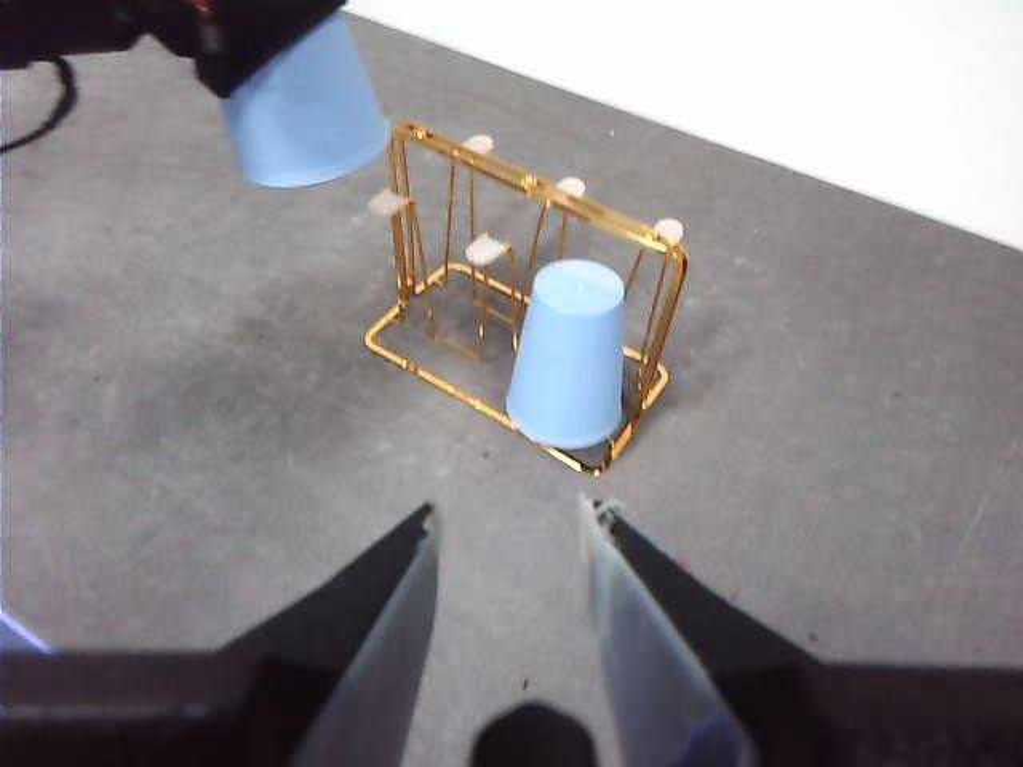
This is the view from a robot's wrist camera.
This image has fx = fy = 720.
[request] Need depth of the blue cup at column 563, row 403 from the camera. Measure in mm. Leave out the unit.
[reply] 464
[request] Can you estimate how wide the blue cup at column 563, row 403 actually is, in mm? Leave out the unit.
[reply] 67
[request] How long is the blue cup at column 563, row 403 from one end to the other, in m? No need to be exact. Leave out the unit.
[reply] 0.12
